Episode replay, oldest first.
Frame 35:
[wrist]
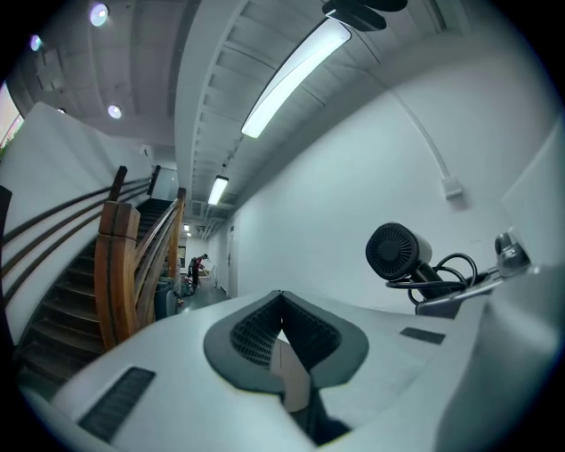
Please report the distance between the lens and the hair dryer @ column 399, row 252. The camera is 13 centimeters from the hair dryer @ column 399, row 252.
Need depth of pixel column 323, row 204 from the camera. Somewhere near 111 centimeters.
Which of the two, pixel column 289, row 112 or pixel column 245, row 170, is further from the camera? Pixel column 245, row 170.
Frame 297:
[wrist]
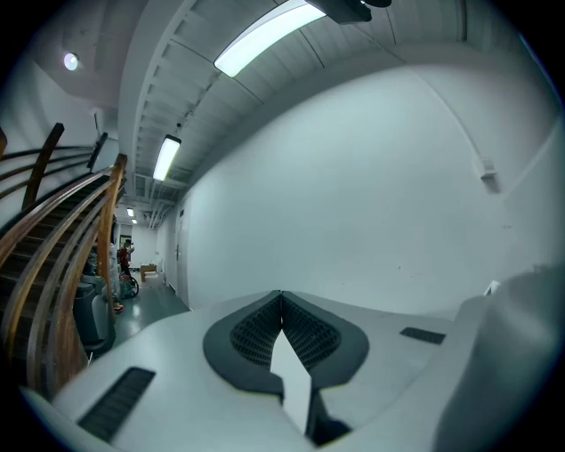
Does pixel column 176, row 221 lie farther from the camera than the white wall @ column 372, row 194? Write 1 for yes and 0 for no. 1
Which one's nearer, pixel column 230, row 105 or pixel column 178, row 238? Going with pixel column 230, row 105.
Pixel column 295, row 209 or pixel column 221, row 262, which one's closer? Pixel column 295, row 209 is in front.
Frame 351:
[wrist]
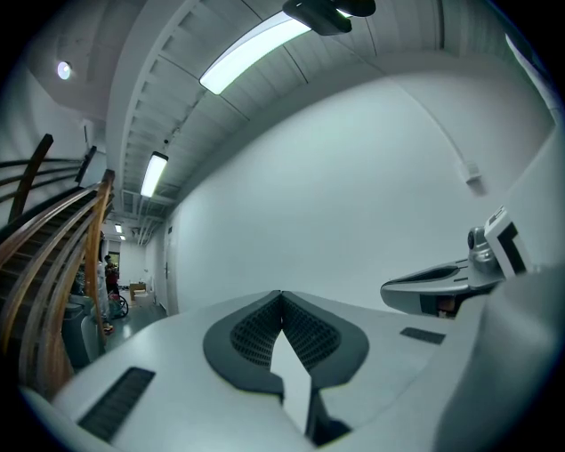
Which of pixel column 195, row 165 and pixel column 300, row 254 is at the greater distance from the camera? Pixel column 195, row 165, it's more distant.
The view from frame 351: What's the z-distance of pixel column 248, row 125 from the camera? 129 centimeters.
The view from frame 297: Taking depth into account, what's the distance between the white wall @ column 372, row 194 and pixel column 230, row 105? Approximately 174 centimeters.
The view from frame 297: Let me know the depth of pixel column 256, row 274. Looks like 93 centimeters.
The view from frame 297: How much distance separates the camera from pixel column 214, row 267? Its depth is about 132 centimeters.
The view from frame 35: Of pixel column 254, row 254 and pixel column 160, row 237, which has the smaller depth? pixel column 160, row 237
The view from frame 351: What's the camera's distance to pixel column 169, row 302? 206 centimeters from the camera.
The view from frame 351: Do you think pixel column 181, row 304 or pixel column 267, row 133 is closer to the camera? Going with pixel column 267, row 133.
